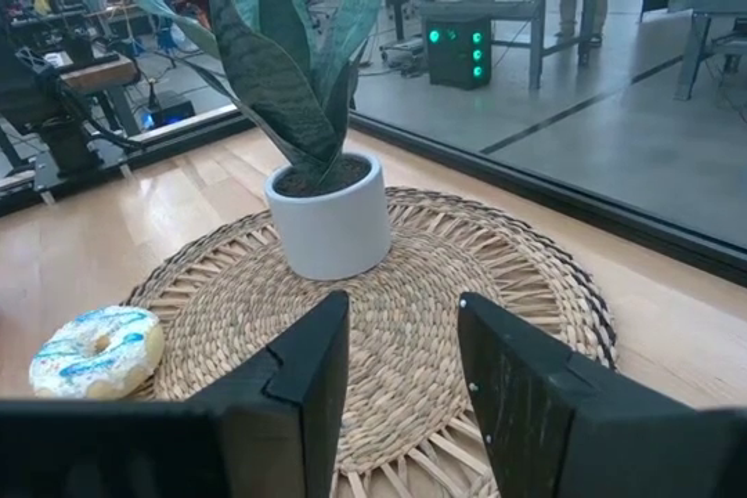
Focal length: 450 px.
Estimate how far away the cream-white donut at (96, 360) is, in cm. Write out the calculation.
Actual size ~ 8.0 cm
Edge pixels: (39, 352), (162, 352)
Size in the image = 162 - 39 = 123 px
Depth = focal length * actual size / size in the image = 450 * 8.0 / 123 = 29.3 cm
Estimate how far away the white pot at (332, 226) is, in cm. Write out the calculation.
Actual size ~ 9.1 cm
Edge pixels: (277, 230), (387, 207)
Size in the image = sqrt((387 - 277)**2 + (230 - 207)**2) = 112 px
Depth = focal length * actual size / size in the image = 450 * 9.1 / 112 = 36.6 cm
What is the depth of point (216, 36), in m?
0.253
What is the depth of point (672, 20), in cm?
370.9
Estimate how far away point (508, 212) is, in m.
0.416
